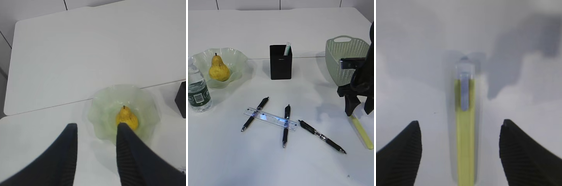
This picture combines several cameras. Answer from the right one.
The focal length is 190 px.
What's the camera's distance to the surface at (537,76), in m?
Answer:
Roughly 0.145 meters
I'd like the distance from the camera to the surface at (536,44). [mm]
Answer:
Roughly 136 millimeters
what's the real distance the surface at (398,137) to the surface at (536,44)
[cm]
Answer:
Roughly 10.9 centimeters
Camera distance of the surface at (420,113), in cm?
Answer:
Roughly 16.0 centimeters
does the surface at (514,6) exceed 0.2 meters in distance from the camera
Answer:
Nope
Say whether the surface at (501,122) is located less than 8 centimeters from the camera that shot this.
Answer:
Nope
